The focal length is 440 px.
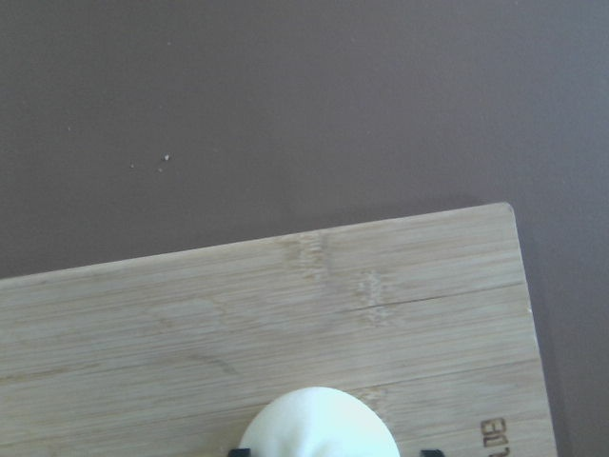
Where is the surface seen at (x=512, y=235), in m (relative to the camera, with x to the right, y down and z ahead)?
(0.085, 0.002, 0.182)

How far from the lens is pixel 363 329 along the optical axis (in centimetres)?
17.7

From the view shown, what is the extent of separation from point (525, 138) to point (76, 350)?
8.36 inches

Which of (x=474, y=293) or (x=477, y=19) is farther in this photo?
(x=477, y=19)

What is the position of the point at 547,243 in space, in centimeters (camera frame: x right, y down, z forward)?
(10.9, 0.5, 19.8)

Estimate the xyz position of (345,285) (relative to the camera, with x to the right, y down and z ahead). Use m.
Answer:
(0.017, 0.022, 0.179)

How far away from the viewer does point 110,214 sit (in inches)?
7.67

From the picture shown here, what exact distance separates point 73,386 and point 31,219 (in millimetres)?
75

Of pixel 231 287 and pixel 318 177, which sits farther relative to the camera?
pixel 318 177

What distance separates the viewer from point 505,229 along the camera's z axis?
0.18 metres

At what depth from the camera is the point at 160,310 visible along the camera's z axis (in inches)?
6.95

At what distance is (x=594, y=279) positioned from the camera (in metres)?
0.20

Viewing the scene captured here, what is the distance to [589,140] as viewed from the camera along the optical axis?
0.20m

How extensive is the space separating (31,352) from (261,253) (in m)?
0.10

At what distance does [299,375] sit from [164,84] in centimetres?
14.0

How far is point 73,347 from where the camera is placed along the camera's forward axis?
175 millimetres

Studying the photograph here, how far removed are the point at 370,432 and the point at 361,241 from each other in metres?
0.07

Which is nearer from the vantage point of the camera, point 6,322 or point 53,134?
point 6,322

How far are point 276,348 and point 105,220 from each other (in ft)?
0.31

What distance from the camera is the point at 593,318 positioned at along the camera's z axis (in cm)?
19.7

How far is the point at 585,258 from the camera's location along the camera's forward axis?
0.651 feet
